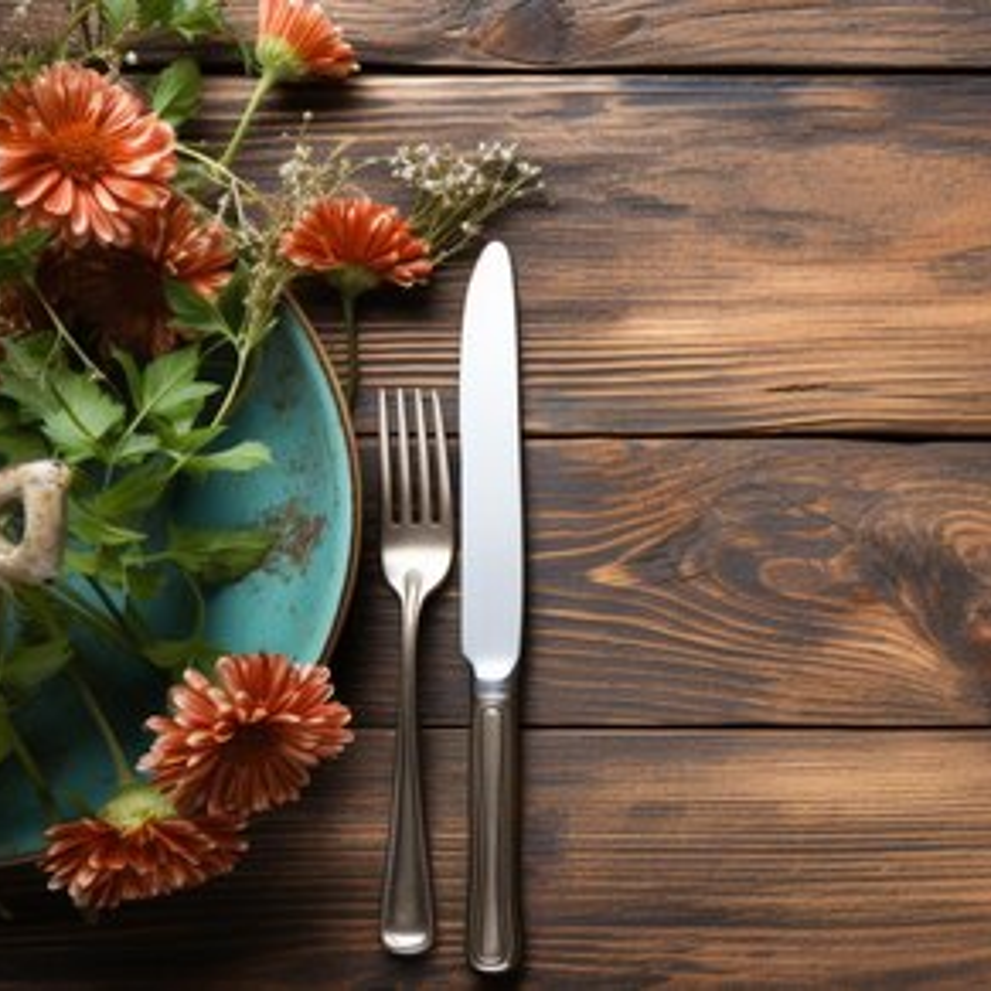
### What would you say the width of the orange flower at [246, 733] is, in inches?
2.6 inches.

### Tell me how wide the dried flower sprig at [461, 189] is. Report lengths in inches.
1.3 inches.

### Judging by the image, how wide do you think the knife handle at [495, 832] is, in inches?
0.6 inches.

